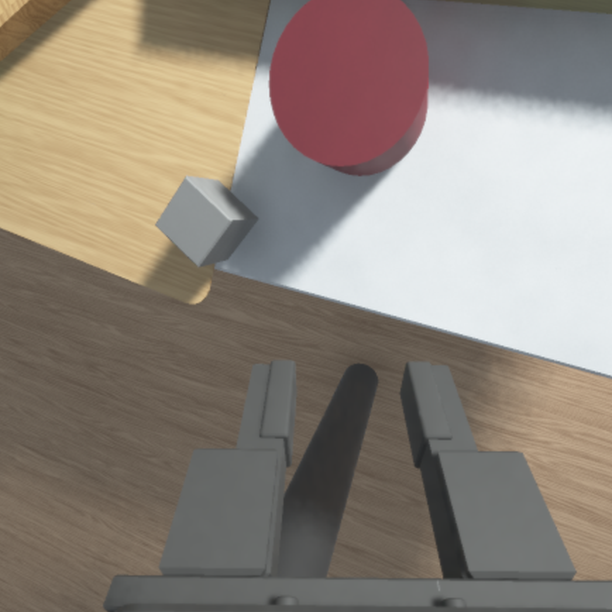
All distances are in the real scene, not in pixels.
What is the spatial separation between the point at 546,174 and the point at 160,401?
1.202 meters

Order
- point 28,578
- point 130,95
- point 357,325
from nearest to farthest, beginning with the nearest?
point 130,95 → point 357,325 → point 28,578

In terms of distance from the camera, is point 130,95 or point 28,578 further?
point 28,578

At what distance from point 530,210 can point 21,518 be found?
2.034 metres

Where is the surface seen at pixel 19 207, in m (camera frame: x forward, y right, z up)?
(0.219, -0.165, 0.057)

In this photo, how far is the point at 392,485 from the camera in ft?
3.233

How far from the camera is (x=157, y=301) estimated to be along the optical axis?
42.07 inches

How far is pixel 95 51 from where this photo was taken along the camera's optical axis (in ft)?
0.591

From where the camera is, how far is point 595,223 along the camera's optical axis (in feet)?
0.447

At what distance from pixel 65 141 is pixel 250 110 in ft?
0.348

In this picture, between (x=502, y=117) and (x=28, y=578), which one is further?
(x=28, y=578)

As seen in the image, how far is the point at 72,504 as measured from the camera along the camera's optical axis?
1409 millimetres

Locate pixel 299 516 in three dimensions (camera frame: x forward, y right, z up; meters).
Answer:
(0.472, -0.007, -0.265)

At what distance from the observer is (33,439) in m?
1.385

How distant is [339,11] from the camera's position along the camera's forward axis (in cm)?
11.2

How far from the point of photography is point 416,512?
984 mm

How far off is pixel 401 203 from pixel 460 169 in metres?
0.026
